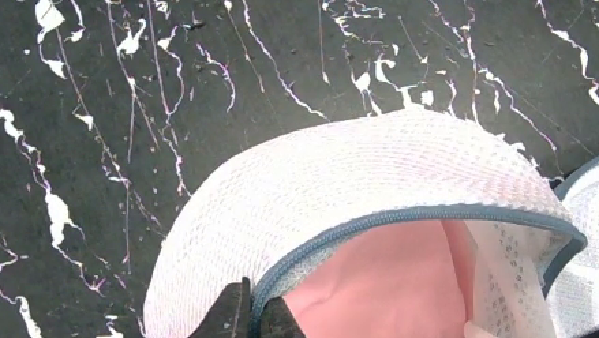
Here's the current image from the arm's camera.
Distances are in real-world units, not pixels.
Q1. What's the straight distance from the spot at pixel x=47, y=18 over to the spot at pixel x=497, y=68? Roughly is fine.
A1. 239 mm

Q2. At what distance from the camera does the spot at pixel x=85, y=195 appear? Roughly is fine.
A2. 302 mm

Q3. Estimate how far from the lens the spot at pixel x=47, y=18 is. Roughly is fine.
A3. 317 mm

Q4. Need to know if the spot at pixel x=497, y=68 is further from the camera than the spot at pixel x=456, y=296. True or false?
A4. true

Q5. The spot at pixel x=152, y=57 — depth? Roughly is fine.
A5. 314 mm

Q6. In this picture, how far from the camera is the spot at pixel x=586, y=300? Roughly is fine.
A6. 284 mm

